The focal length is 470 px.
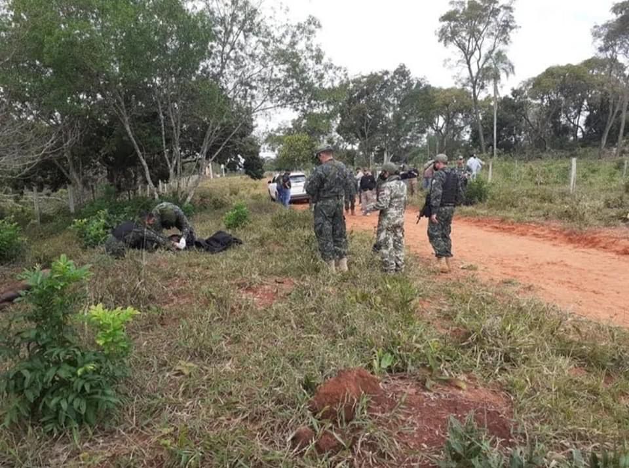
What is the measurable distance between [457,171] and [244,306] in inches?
143

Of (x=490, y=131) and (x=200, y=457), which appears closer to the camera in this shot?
(x=200, y=457)

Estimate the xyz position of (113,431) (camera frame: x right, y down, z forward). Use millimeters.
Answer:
(-1091, 1071, 2521)

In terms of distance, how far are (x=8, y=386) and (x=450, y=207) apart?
5318 mm

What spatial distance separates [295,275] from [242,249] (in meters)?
2.04

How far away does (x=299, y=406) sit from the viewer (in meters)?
2.62

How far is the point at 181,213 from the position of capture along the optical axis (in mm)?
7301

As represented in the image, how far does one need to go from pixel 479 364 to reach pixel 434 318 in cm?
95

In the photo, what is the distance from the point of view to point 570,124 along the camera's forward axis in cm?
3941

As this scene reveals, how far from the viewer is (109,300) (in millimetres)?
4418

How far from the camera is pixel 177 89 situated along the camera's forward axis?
12.8m

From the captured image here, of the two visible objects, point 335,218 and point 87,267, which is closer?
point 87,267

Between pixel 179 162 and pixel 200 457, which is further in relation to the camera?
pixel 179 162

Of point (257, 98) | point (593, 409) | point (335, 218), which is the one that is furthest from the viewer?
point (257, 98)

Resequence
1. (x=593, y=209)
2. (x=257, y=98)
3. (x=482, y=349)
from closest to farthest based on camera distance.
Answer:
(x=482, y=349)
(x=593, y=209)
(x=257, y=98)

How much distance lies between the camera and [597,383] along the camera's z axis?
9.67 feet

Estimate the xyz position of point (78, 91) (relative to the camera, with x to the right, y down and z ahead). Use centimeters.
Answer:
(-601, -362, 1186)

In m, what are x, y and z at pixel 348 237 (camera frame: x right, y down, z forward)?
(0.59, 0.07, 8.10)

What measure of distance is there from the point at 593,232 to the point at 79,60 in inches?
444

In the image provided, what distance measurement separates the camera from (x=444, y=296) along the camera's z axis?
4.80 metres

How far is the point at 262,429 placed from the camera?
2.52 meters

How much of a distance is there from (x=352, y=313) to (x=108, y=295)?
7.80ft

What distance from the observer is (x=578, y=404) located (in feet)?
9.04
